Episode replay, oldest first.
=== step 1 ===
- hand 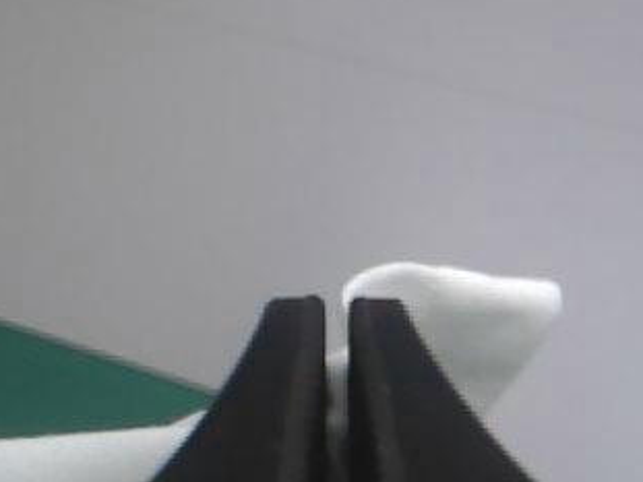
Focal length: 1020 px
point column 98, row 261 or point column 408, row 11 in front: point column 98, row 261
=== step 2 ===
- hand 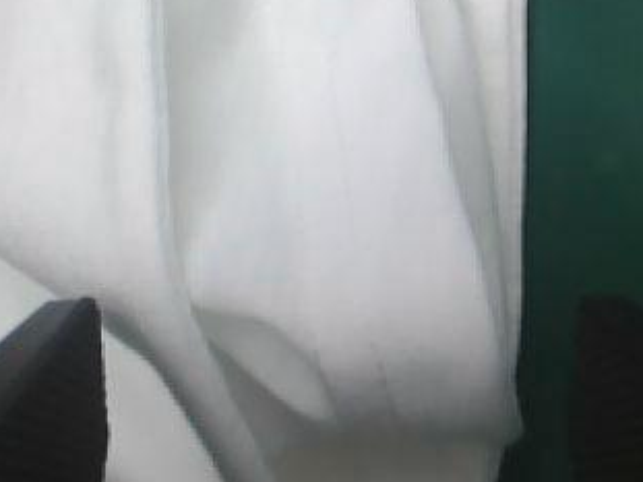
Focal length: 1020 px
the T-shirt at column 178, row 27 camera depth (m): 0.15
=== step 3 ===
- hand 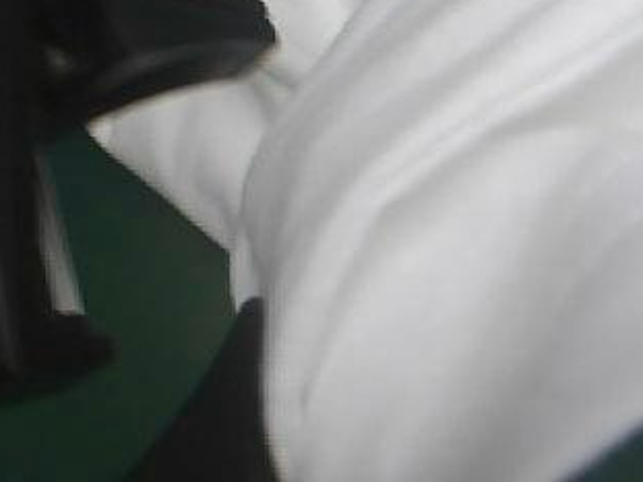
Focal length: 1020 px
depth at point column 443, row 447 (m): 0.09
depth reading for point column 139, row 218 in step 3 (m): 0.37
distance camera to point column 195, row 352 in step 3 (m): 0.36
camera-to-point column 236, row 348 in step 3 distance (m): 0.11
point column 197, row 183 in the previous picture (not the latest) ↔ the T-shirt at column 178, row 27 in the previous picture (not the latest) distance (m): 0.02
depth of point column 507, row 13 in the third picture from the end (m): 2.66
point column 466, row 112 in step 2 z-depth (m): 0.15
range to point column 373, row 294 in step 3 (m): 0.11
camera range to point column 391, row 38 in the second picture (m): 0.14
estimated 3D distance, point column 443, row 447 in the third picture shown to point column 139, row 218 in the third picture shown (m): 0.30
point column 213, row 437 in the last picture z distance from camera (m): 0.09
